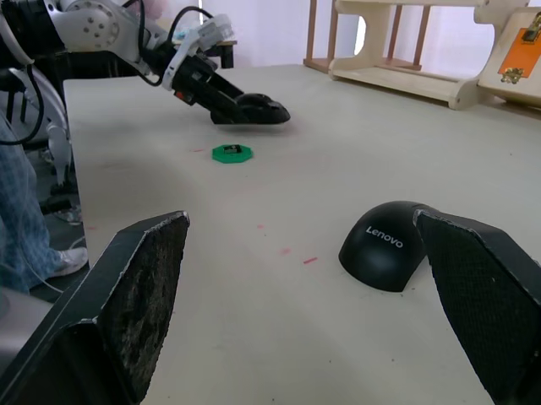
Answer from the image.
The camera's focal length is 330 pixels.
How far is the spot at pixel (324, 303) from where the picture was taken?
0.206m

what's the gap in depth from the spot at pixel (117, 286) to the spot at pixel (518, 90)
0.521m

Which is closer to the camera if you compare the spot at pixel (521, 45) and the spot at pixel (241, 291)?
the spot at pixel (241, 291)

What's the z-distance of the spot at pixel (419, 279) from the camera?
0.226m

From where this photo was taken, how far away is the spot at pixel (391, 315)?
0.199m

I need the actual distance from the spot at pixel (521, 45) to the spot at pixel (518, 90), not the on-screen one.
0.074m

